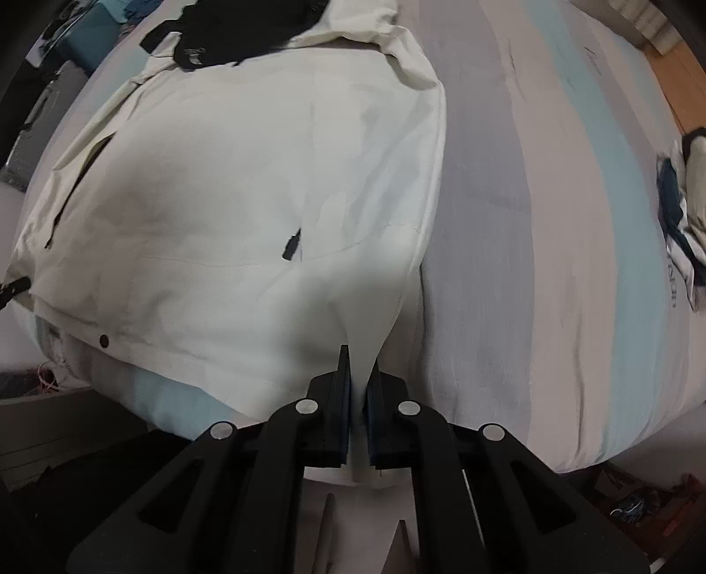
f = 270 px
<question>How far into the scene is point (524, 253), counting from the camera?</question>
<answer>approx. 21 cm</answer>
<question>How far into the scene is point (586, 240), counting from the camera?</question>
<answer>approx. 23 cm</answer>
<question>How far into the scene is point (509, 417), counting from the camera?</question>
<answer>approx. 18 cm</answer>
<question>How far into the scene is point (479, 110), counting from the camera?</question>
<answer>approx. 23 cm</answer>
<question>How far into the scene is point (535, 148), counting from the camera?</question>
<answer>approx. 24 cm</answer>
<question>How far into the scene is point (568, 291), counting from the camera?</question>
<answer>approx. 20 cm</answer>
